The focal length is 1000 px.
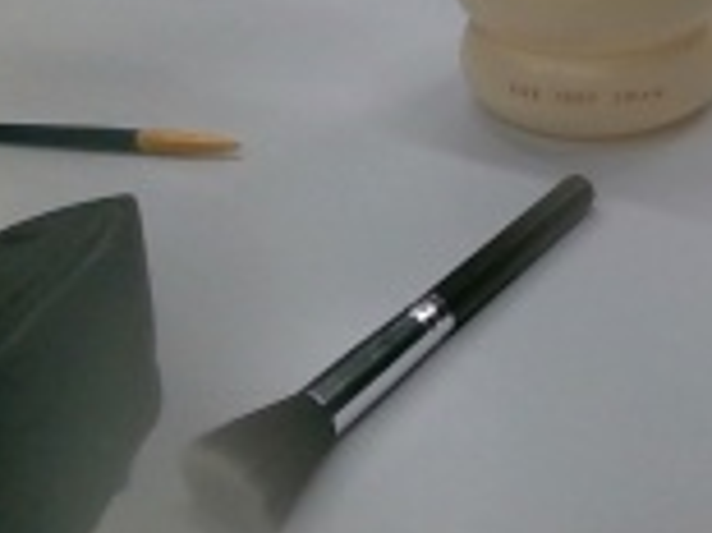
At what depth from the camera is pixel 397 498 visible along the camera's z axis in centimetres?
23.1

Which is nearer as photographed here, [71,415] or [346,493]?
[71,415]

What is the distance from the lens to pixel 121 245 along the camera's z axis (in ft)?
0.29

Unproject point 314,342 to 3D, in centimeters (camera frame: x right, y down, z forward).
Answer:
(-1.0, 2.0, 28.1)

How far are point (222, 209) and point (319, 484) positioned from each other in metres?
0.13

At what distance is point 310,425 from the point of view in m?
0.24

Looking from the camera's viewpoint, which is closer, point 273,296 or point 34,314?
point 34,314

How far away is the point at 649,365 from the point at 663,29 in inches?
4.86

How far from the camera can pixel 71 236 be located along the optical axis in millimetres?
85

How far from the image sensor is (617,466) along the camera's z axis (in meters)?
0.23

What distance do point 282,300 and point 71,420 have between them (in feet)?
0.71

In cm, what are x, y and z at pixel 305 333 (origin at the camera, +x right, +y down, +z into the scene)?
(-1.2, 1.8, 28.4)

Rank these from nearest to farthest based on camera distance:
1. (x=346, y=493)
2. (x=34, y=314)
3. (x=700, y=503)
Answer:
(x=34, y=314) → (x=700, y=503) → (x=346, y=493)

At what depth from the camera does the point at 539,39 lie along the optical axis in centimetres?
32.2

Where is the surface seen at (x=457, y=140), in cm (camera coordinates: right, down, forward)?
(3.7, -4.6, 35.9)

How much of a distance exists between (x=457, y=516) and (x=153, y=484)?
0.239 feet

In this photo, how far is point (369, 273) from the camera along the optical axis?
302mm

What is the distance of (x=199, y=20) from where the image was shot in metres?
0.49

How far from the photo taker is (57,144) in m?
0.40

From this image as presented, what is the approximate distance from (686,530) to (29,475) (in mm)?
166

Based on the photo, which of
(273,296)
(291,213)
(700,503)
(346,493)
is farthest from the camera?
(291,213)

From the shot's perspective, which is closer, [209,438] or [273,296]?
[209,438]

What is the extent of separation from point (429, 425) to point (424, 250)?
0.239ft
